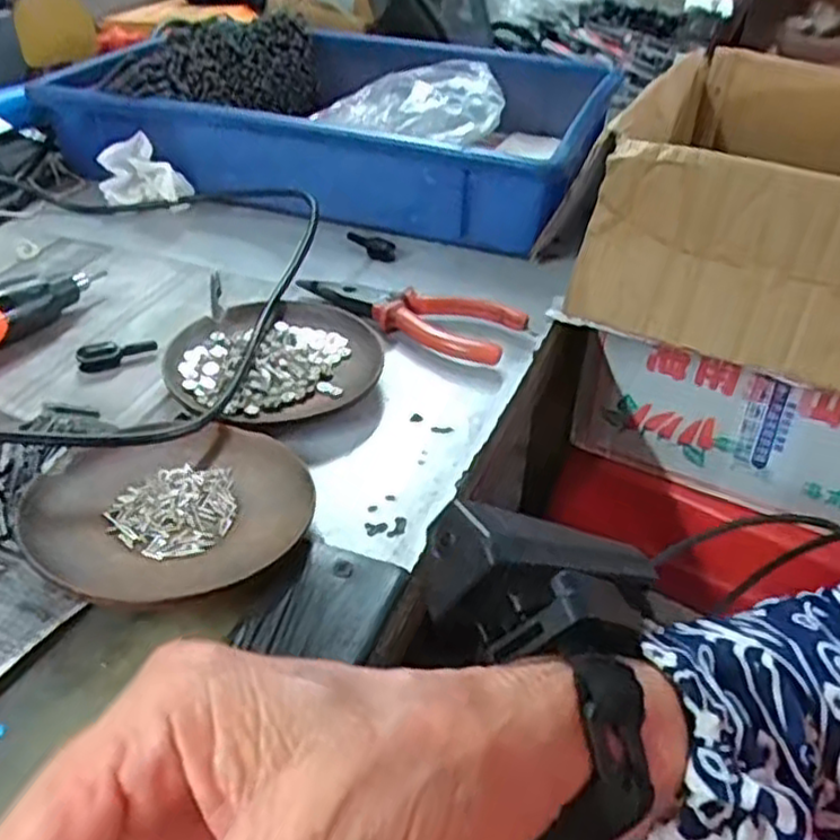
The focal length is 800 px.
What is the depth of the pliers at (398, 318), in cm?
49.0
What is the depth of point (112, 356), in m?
0.44
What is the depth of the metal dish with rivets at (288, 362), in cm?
44.1
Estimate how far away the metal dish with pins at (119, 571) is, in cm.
33.8
